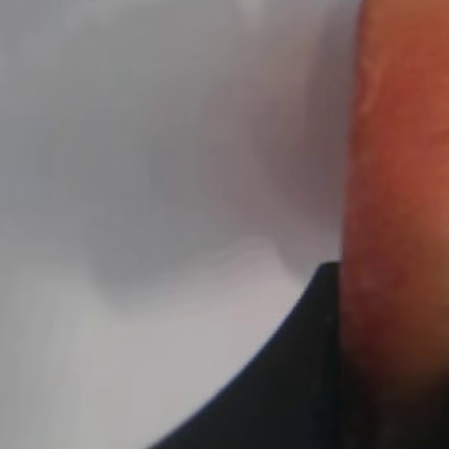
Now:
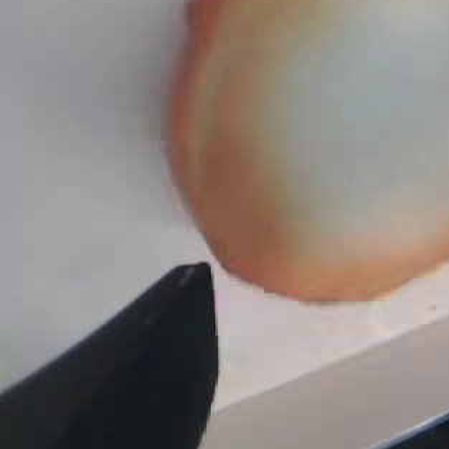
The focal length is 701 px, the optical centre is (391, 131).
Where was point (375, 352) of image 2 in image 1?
out of view
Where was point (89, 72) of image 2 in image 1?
out of view
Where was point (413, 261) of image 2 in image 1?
hidden
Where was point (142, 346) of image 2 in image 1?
on the gripper
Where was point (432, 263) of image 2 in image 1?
hidden
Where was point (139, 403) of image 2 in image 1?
on the gripper
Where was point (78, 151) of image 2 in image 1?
out of view
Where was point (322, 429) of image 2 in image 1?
out of view
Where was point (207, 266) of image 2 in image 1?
on the gripper
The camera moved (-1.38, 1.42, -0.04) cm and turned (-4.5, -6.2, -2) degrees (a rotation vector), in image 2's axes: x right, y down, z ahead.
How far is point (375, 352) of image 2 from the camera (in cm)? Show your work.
Same point in image 1: out of view, so can't triangulate
Depth by eye: about 19.7 cm
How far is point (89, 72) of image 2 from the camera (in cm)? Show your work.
Same point in image 1: out of view, so can't triangulate
Depth by eye: about 13.4 cm
